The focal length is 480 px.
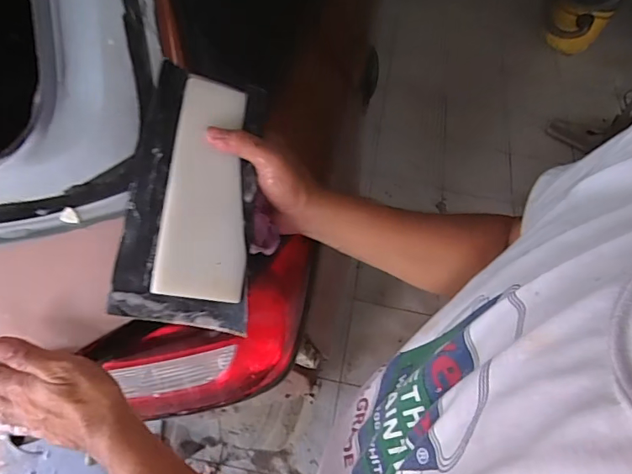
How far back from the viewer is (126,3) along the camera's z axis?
44.0 cm

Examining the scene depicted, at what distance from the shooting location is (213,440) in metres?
1.08

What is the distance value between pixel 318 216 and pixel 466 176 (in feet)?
6.93

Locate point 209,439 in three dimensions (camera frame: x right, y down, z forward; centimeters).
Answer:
(-24.1, 46.0, 107.9)

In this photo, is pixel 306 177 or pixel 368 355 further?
pixel 368 355

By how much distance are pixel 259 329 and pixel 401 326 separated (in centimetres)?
107.9

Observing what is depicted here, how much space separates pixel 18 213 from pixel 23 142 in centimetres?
6.8

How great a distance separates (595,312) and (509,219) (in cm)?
30.8

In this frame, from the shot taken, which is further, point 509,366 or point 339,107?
point 339,107

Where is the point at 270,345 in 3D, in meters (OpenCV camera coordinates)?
(-0.057, 0.137, 0.598)

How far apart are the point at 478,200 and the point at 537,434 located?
2.33 meters

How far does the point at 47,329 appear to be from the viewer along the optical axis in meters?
0.45

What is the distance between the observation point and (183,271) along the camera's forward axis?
419 mm

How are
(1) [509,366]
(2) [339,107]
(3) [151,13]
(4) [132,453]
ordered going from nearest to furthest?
1. (1) [509,366]
2. (4) [132,453]
3. (3) [151,13]
4. (2) [339,107]

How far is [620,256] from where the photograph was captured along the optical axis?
0.738 ft

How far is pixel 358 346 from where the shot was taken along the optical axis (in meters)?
1.51

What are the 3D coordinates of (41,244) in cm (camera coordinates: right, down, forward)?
(-25.7, 0.7, 44.6)

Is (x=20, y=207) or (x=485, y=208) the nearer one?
(x=20, y=207)

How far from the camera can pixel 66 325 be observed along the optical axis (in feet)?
1.48

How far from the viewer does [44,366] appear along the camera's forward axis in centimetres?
41.7

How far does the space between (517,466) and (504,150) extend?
254.8cm

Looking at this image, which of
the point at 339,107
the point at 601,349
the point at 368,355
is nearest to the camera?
the point at 601,349

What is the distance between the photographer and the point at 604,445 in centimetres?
17.1
